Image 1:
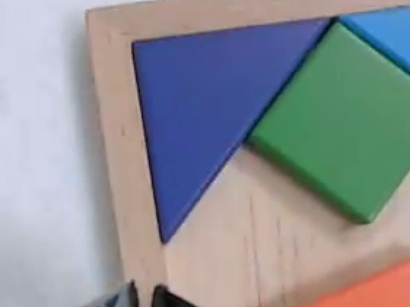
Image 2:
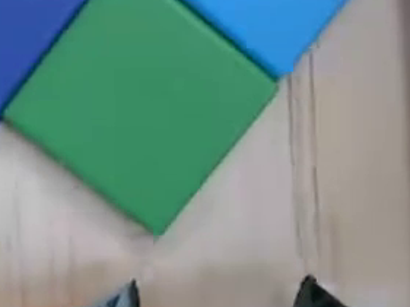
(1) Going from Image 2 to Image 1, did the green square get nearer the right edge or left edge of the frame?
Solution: right edge
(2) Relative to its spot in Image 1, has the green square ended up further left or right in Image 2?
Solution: left
